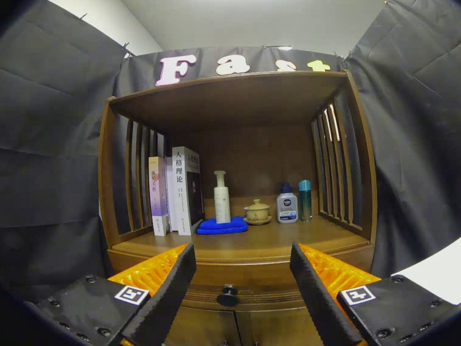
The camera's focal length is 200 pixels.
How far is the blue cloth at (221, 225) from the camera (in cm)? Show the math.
Actual size: about 13.3 cm
Edges: (198, 228), (247, 223)
Apparent size = sqrt((247 - 198)^2 + (228 - 223)^2) = 49 px
Distance = focal length * actual size / apparent size = 200 * 13.3 / 49 = 54.3 cm
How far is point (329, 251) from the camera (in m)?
0.314
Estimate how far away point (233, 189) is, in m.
0.678
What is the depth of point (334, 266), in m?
0.103
